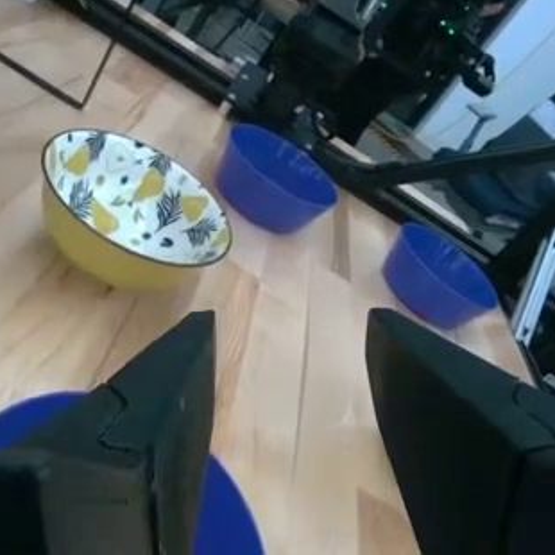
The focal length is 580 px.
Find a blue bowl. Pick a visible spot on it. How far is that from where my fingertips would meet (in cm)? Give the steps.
Where the fingertips would meet: pixel (297, 340), depth: about 11.0 cm
Blue bowl: pixel (273, 185), depth: about 49.5 cm
Forward = object depth - fingertip depth = 49.5 - 11.0 = 38.5 cm
Right of the fingertips: about 1.5 cm
Down from the fingertips: about -6.5 cm
Total distance = sqrt(forward^2 + right^2 + down^2) = sqrt(38.5^2 + 1.5^2 + (-6.5)^2) = 39.1 cm
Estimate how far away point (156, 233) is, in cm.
38.7
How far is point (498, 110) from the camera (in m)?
3.792
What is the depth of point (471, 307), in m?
0.547
